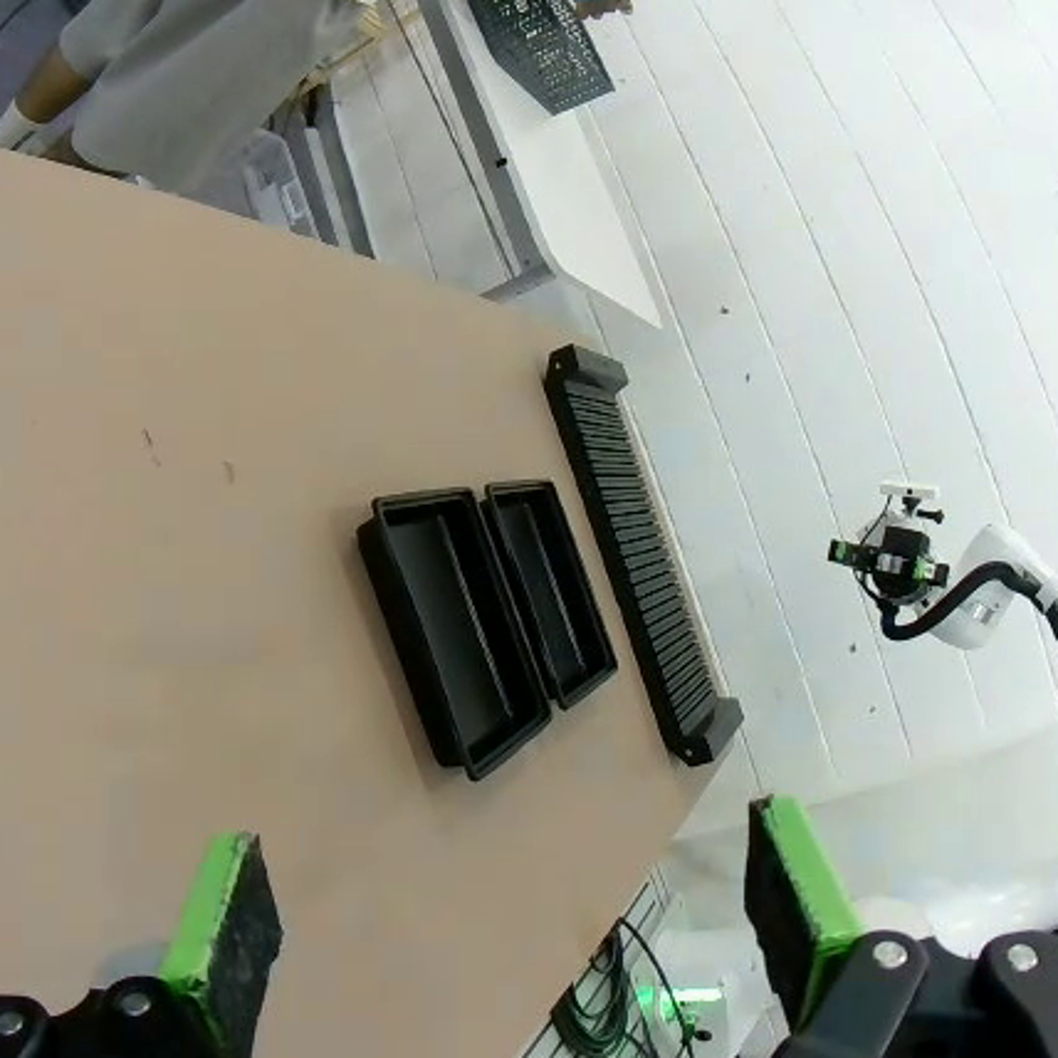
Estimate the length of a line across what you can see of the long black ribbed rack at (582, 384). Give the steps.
Real size ≈ 47.5 cm
Opposite edges: (573, 347), (713, 757)
Size in pixels = sqrt((713 - 573)^2 + (757 - 347)^2) = 433 px
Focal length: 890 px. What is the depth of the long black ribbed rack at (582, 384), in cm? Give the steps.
Depth = focal length * real size / size in pixels = 890 * 47.5 / 433 = 97.6 cm
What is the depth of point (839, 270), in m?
1.930
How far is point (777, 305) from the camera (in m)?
2.000
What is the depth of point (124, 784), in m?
0.351
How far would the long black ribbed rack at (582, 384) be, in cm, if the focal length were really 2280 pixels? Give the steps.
Depth = focal length * real size / size in pixels = 2280 * 47.5 / 433 = 250.1 cm
